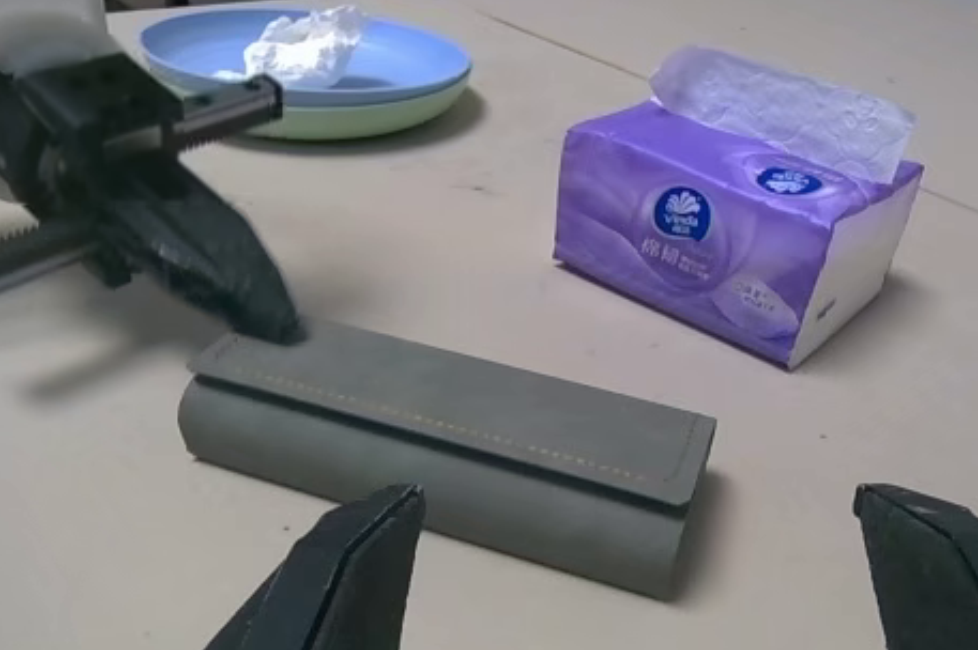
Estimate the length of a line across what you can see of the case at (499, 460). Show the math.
Real size ≈ 15.2 cm
Endpoints: (189, 380), (687, 509)
Apparent size = √((687 - 189)² + (509 - 380)²) = 514 px
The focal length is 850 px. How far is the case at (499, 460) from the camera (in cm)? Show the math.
Depth = focal length · real size / apparent size = 850 · 15.2 / 514 = 25.1 cm
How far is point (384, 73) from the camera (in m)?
0.552
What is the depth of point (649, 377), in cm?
31.4
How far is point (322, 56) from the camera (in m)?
0.491
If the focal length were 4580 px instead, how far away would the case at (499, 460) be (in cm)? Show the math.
Depth = focal length · real size / apparent size = 4580 · 15.2 / 514 = 135.4 cm
